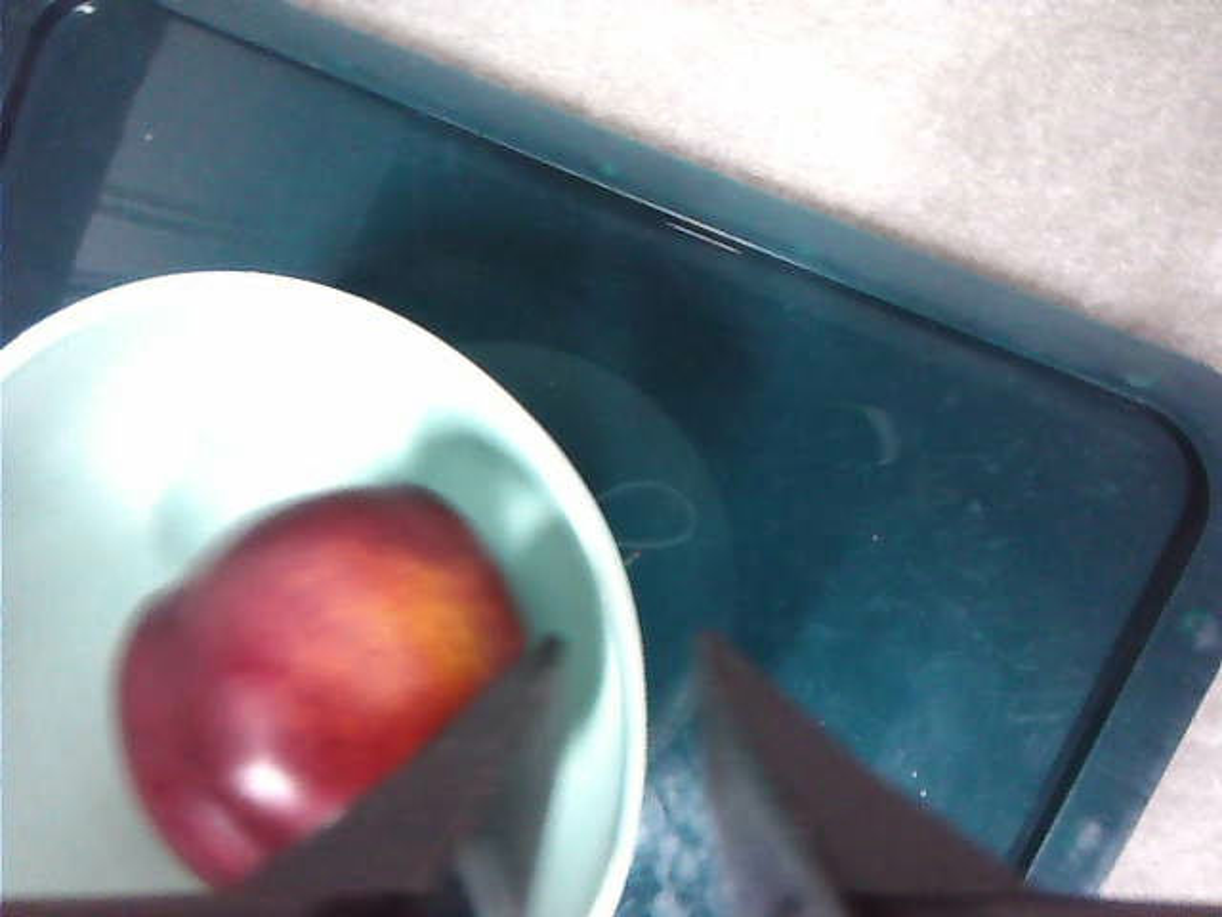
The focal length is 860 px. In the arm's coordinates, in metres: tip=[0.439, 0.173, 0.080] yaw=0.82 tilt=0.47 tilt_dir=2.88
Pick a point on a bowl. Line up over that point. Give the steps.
Bowl: at (115, 383)
Where the gripper would land: (633, 662)
Offset right in the image ≈ -0.074 m
Offset up in the image ≈ 0.039 m
Image right, in the arm's axes = (cos(yaw), sin(yaw)) = (cos(0.82), sin(0.82)) = (0.682, 0.731)
Image up, in the arm's axes = (-sin(yaw), cos(yaw)) = (-0.731, 0.682)
Move = offset right · image right + offset up · image up = -0.074 · (0.682, 0.731) + 0.039 · (-0.731, 0.682) = (-0.079, -0.027) m
New position = tip + move = (0.439, 0.173) + (-0.079, -0.027) = (0.360, 0.146) m
Length of the move = √((-0.079)² + (-0.027)²) = 0.083 m
Lined up to begin with (within 0.02 m)? 0.083 ≥ 0.02, so no
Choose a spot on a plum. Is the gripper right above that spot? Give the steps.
Plum: at (316, 660)
Where the gripper would land: (633, 662)
Offset right in the image ≈ -0.039 m
Offset up in the image ≈ 0.002 m
Image right, in the arm's axes = (cos(yaw), sin(yaw)) = (cos(0.82), sin(0.82)) = (0.682, 0.731)
Image up, in the arm's axes = (-sin(yaw), cos(yaw)) = (-0.731, 0.682)
Move = offset right · image right + offset up · image up = -0.039 · (0.682, 0.731) + 0.002 · (-0.731, 0.682) = (-0.028, -0.027) m
New position = tip + move = (0.439, 0.173) + (-0.028, -0.027) = (0.411, 0.146) m
Length of the move = √((-0.028)² + (-0.027)²) = 0.039 m
Lined up (within 0.02 m)? 0.039 ≥ 0.02, so no
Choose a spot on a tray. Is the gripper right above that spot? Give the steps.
Tray: at (860, 480)
Where the gripper would land: (633, 662)
Offset right in the image ≈ 0.033 m
Offset up in the image ≈ 0.028 m
Image right, in the arm's axes = (cos(yaw), sin(yaw)) = (cos(0.82), sin(0.82)) = (0.682, 0.731)
Image up, in the arm's axes = (-sin(yaw), cos(yaw)) = (-0.731, 0.682)
Move = offset right · image right + offset up · image up = 0.033 · (0.682, 0.731) + 0.028 · (-0.731, 0.682) = (0.002, 0.043) m
New position = tip + move = (0.439, 0.173) + (0.002, 0.043) = (0.441, 0.216) m
Length of the move = √(0.002² + 0.043²) = 0.043 m
Lined up (within 0.02 m)? 0.043 ≥ 0.02, so no
